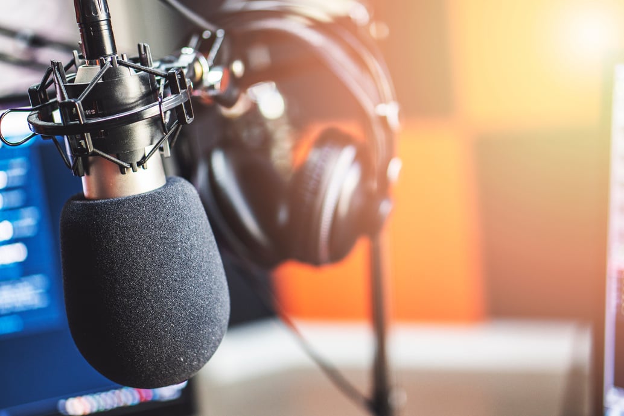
**Question:** How long is the headphone ear cup at (328, 199) at its longest point?
**Answer:** Roughly 95 mm at its longest.

**Question:** With the gripper opened to 40 mm, will the black foam windscreen fit between the fingers?
**Answer:** No

**Question:** For this photo, is the black foam windscreen or the headphone ear cup at (328, 199) closer to the camera?
**Answer:** The black foam windscreen is nearer.

